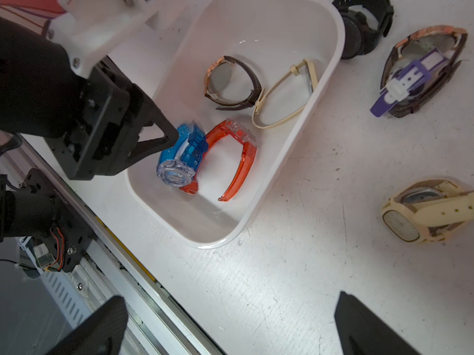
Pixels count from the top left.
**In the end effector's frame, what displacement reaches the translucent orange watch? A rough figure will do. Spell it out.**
left by nine millimetres; up by twenty millimetres; forward by one hundred ninety-four millimetres

